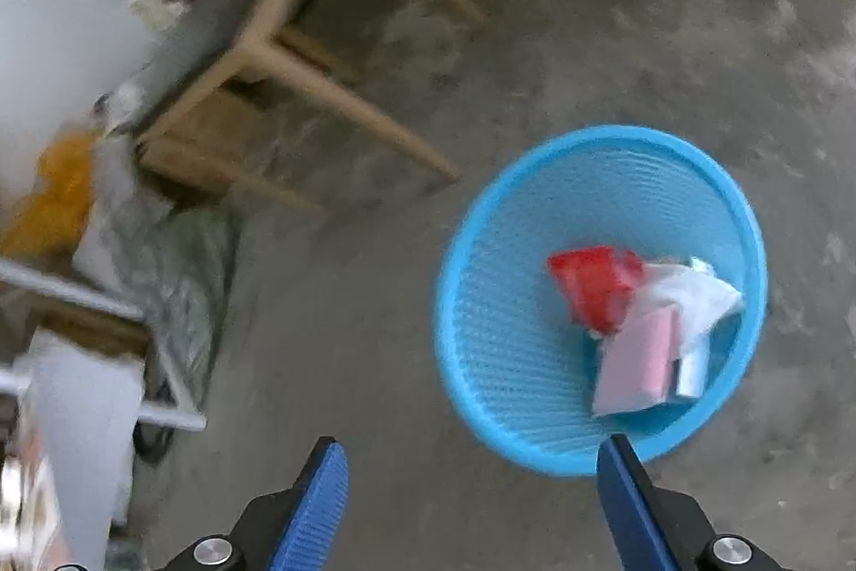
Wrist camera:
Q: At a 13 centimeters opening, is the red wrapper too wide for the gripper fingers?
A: no
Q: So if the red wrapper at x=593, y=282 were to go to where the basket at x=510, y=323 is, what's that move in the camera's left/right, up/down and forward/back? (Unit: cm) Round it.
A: left 8 centimeters, down 4 centimeters, back 1 centimeter
